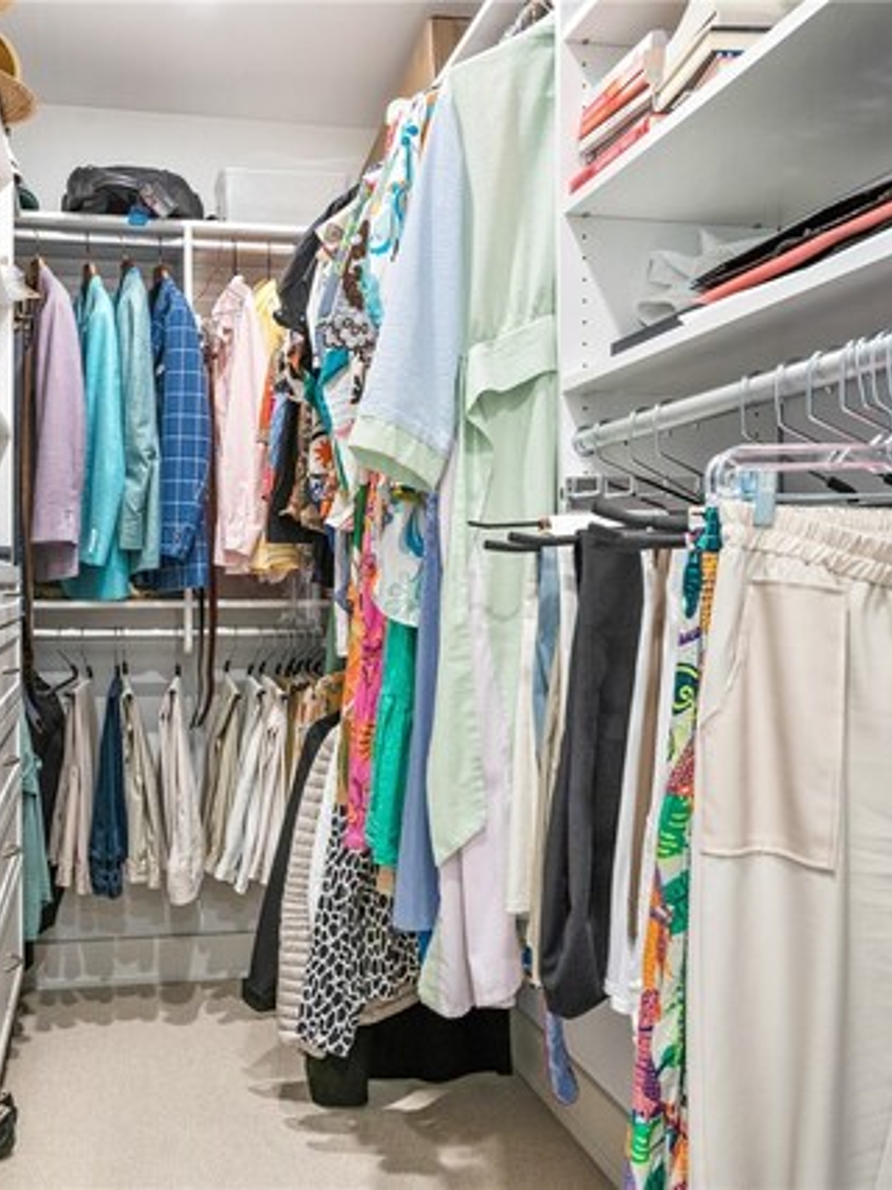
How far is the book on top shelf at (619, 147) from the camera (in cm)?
135.3
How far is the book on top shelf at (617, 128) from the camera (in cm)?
134.3
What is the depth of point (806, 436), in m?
1.193
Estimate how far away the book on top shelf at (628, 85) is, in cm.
131.4
